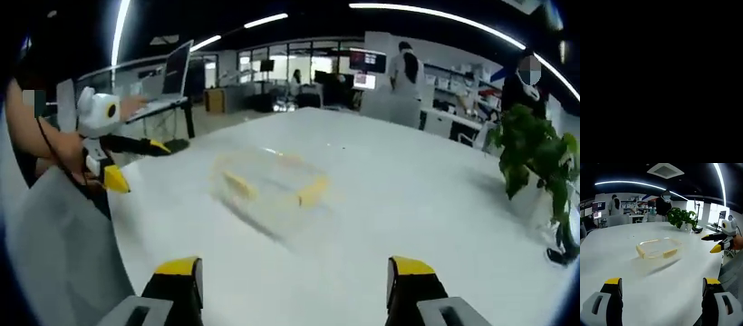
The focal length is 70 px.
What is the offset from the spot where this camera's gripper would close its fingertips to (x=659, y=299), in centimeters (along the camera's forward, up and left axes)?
(2.7, -9.4, 1.2)

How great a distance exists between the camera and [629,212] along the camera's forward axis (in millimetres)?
5060

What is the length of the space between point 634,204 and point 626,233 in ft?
19.346

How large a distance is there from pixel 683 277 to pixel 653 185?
18.328 feet

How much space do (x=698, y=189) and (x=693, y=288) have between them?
557.6cm

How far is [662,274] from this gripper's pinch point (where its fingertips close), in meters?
0.126

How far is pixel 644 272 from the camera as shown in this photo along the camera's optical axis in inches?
9.39

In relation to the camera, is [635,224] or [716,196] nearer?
[635,224]

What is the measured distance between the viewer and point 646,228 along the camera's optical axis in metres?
0.816

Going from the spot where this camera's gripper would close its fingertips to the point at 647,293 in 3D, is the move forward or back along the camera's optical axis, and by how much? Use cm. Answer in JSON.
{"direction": "forward", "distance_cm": 4.0}

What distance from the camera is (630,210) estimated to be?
16.481 ft

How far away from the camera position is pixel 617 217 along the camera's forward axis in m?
1.144

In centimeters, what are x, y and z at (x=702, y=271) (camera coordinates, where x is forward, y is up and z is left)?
(25.5, -11.4, -17.5)

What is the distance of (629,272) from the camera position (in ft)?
0.744

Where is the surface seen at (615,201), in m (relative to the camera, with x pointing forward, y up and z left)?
(1.776, 1.488, 1.605)

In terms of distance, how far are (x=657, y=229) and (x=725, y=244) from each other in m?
0.721

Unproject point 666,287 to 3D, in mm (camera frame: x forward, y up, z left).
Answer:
(188, -130, -13)

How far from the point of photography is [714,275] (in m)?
0.226

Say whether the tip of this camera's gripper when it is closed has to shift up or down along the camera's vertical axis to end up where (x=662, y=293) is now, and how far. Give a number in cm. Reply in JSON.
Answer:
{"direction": "down", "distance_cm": 8.7}

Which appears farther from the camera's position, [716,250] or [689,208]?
[689,208]

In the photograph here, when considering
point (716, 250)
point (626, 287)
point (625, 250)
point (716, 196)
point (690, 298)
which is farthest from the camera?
point (716, 196)

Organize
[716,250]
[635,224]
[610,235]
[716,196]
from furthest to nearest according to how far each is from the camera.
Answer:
[716,196], [635,224], [610,235], [716,250]

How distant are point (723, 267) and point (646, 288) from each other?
0.368 meters

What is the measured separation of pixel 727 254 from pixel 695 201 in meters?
2.299

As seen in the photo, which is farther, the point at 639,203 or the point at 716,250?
the point at 639,203

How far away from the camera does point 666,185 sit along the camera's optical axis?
3769 millimetres

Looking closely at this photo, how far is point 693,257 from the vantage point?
0.355m
